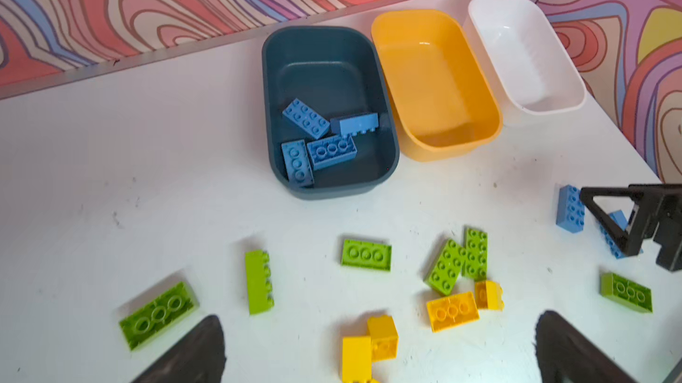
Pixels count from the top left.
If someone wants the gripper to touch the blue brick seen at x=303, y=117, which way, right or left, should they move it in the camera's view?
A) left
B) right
A)
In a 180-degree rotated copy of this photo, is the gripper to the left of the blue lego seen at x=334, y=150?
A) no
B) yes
B)
